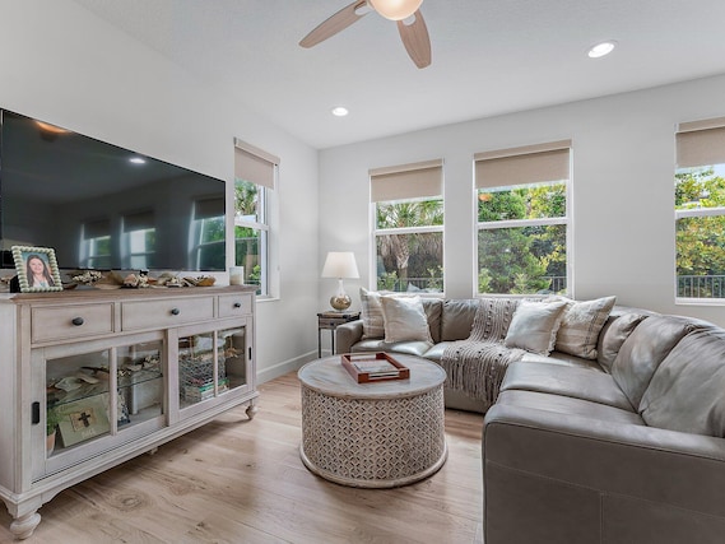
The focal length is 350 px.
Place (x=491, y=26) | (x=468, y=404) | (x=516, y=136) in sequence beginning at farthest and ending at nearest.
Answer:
(x=516, y=136)
(x=468, y=404)
(x=491, y=26)

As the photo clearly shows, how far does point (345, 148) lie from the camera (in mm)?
4178

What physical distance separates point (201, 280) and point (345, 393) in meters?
1.26

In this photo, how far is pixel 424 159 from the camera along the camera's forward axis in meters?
3.77

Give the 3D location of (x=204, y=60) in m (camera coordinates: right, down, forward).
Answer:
(-1.13, -1.51, 2.52)

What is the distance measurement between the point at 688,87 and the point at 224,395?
14.0 feet

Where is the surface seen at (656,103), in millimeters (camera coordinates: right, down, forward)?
(2445, -1397, 2895)

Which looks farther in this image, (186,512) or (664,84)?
(664,84)

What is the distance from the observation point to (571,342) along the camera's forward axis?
8.50ft

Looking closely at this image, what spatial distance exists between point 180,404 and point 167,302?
62 centimetres

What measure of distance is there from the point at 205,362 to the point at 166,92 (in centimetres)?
192

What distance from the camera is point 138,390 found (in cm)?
193

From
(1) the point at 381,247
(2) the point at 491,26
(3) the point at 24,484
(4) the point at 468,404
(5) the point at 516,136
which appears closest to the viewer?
(3) the point at 24,484

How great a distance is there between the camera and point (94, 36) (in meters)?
2.10

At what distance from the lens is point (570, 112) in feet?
10.4

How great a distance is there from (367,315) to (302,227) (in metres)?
1.39

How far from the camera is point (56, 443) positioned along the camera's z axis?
157 cm

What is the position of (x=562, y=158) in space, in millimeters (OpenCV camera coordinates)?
(1846, -1046, 3223)

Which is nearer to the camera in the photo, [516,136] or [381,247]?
[516,136]

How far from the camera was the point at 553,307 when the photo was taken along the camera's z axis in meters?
2.70

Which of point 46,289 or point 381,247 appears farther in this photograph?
point 381,247

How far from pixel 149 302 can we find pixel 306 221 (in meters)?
2.42

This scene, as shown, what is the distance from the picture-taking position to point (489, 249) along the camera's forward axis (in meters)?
3.55
